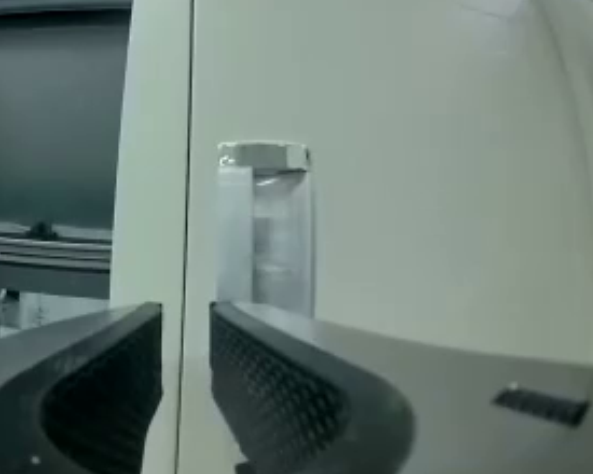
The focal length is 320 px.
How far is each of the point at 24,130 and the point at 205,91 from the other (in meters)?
1.027

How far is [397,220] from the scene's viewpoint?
0.161m

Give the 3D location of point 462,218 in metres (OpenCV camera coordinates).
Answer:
(0.086, -0.006, 0.176)

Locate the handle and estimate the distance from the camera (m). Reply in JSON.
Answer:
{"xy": [264, 225], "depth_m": 0.138}

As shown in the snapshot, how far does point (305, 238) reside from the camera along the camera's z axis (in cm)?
14.6

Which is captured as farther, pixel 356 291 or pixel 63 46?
pixel 63 46

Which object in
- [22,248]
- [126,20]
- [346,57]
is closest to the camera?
[346,57]

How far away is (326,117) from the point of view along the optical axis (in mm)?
149

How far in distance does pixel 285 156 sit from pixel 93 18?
104.0 cm

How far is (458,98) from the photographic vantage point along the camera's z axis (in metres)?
0.178

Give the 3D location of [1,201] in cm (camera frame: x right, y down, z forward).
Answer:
(-93.9, -6.2, 77.3)

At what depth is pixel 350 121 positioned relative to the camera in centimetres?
15.3

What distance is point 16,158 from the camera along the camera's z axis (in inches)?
29.56

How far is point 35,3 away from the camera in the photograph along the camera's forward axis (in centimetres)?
57.8

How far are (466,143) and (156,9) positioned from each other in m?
0.178

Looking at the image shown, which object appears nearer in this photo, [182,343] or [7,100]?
[182,343]

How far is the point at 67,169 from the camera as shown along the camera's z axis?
81.9 centimetres

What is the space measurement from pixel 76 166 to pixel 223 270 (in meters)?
0.962
